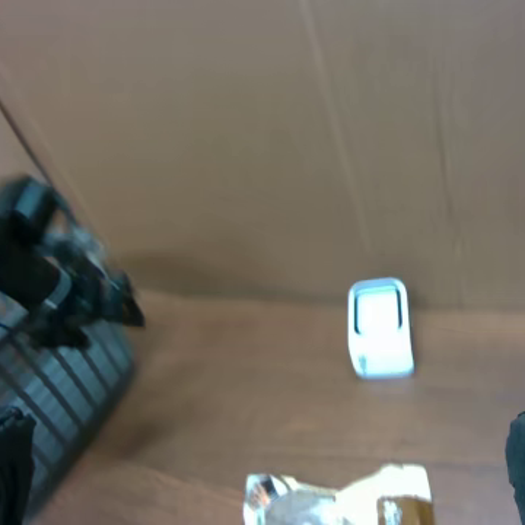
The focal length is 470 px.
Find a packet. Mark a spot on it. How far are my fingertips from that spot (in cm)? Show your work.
Where the fingertips would meet: at (280, 434), depth ≈ 9.5 cm
Packet: at (388, 498), depth ≈ 53.2 cm
Ahead = object depth - fingertip depth = 53.2 - 9.5 = 43.7 cm
Right of the fingertips ≈ 12.1 cm
Down from the fingertips ≈ 23.4 cm
Total distance = sqrt(ahead^2 + right^2 + down^2) = sqrt(43.7^2 + 12.1^2 + 23.4^2) = 51.0 cm
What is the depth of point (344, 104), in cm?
63.9
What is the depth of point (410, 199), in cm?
68.6
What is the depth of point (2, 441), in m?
0.084
